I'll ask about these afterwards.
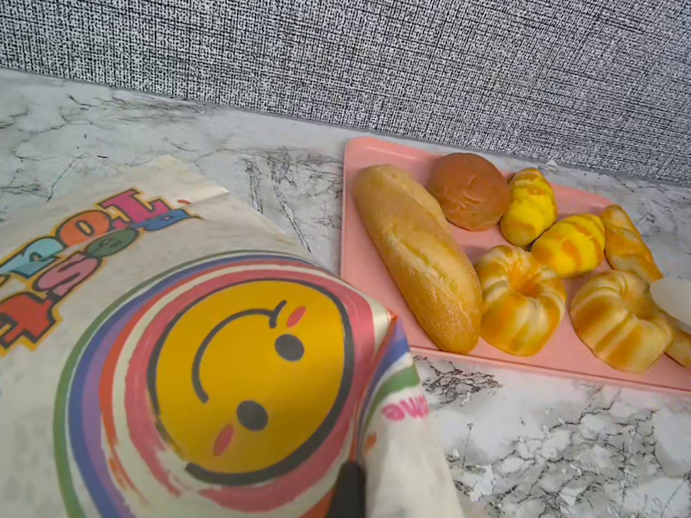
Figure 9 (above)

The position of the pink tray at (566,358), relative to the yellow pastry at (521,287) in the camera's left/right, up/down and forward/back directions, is 3.9 centimetres to the right, 6.0 centimetres down and 0.7 centimetres back.
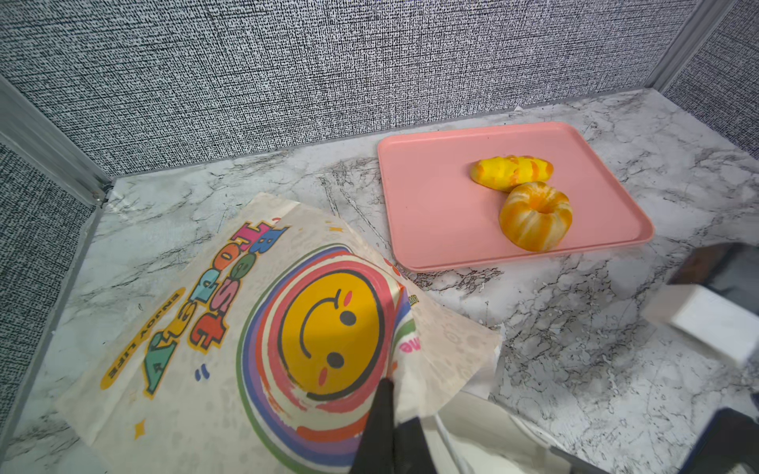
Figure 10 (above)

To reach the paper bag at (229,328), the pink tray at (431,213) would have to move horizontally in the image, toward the left.
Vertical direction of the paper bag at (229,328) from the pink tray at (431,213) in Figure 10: down
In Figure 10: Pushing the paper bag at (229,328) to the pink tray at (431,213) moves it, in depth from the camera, farther
